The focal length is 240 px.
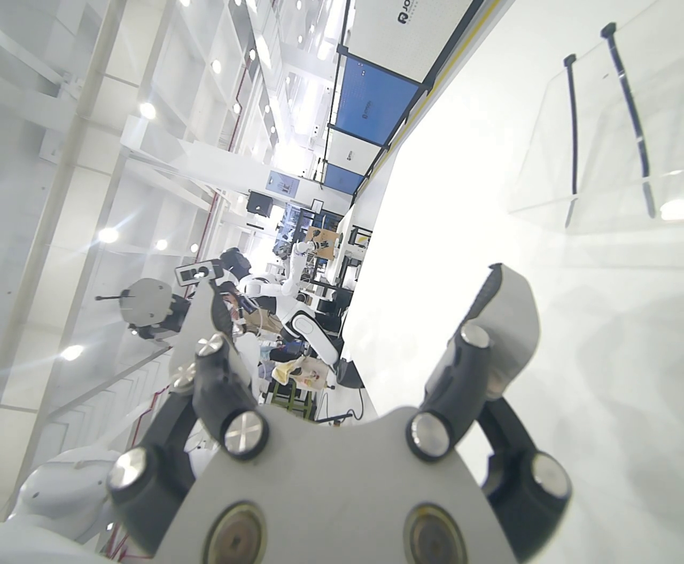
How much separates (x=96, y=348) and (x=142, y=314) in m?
4.523

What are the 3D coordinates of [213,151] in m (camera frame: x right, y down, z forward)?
(-2.055, -1.581, 3.332)

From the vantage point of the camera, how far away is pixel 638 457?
0.100m

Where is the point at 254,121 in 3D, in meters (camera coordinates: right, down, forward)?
(-2.089, -2.843, 4.711)

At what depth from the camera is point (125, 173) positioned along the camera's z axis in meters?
2.908

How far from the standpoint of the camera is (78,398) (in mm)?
3024

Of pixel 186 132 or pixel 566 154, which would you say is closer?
pixel 566 154

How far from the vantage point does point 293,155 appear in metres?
5.141

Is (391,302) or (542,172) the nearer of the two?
(542,172)

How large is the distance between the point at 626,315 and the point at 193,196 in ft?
16.143

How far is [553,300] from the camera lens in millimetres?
156

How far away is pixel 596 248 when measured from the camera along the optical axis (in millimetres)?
140

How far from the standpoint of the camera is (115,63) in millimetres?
2473

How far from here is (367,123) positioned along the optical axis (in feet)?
10.316

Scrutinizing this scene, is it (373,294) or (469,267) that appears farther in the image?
(373,294)

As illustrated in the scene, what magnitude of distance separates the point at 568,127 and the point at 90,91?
3.965 m

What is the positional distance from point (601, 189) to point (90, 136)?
3956 mm

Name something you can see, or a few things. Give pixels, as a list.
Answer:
- clear sheet (598, 175)
